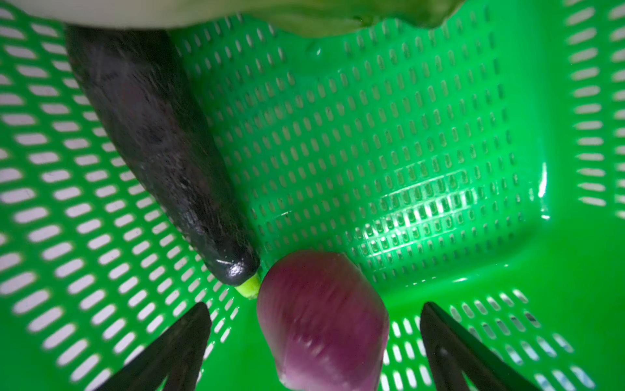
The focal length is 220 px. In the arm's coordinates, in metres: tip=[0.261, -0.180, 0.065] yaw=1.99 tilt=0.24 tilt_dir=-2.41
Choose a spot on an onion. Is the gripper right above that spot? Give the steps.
Onion: at (322, 311)
Going straight down, the gripper lands at: (312, 318)
Gap right in the picture ≈ 0.004 m
Gap up in the picture ≈ 0.002 m
Picture right, in the arm's axes = (cos(yaw), sin(yaw)) = (cos(1.99), sin(1.99)) = (-0.407, 0.913)
Picture up, in the arm's axes = (-sin(yaw), cos(yaw)) = (-0.913, -0.407)
Move = gap right × picture right + gap up × picture up = 0.004 × (-0.407, 0.913) + 0.002 × (-0.913, -0.407) = (-0.003, 0.003) m
Target = tip + move = (0.261, -0.180) + (-0.003, 0.003) = (0.258, -0.177) m
Length of the move = √((-0.003)² + 0.003²) = 0.004 m
Lined up (within 0.02 m)? 0.004 < 0.02, so yes
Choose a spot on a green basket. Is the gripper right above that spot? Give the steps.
Green basket: at (420, 151)
Going straight down, the gripper lands at: (312, 318)
Gap right in the picture ≈ 0.058 m
Gap up in the picture ≈ 0.063 m
Picture right, in the arm's axes = (cos(yaw), sin(yaw)) = (cos(1.99), sin(1.99)) = (-0.407, 0.913)
Picture up, in the arm's axes = (-sin(yaw), cos(yaw)) = (-0.913, -0.407)
Move = gap right × picture right + gap up × picture up = 0.058 × (-0.407, 0.913) + 0.063 × (-0.913, -0.407) = (-0.081, 0.027) m
Target = tip + move = (0.261, -0.180) + (-0.081, 0.027) = (0.180, -0.153) m
Length of the move = √((-0.081)² + 0.027²) = 0.085 m
Lined up (within 0.02 m)? 0.085 ≥ 0.02, so no
